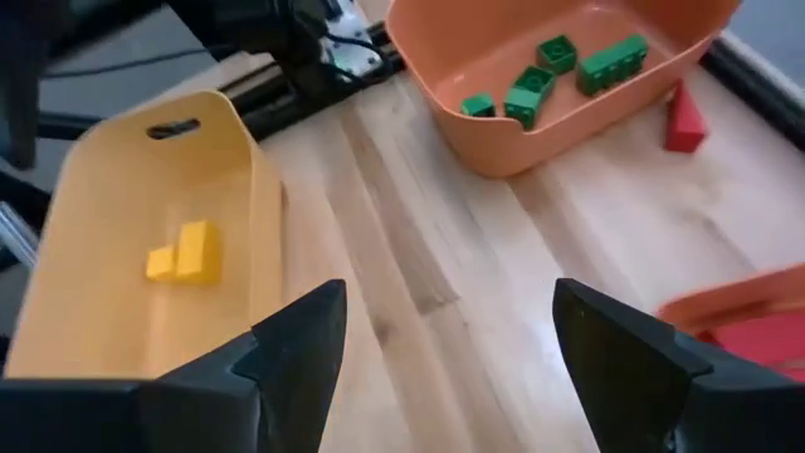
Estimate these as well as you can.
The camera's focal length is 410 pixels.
true length of the yellow block @ (x=199, y=238) - 65 mm
object length the red block @ (x=686, y=132) - 48 mm
the yellow block @ (x=199, y=238) → the red block @ (x=686, y=132) length - 482 mm
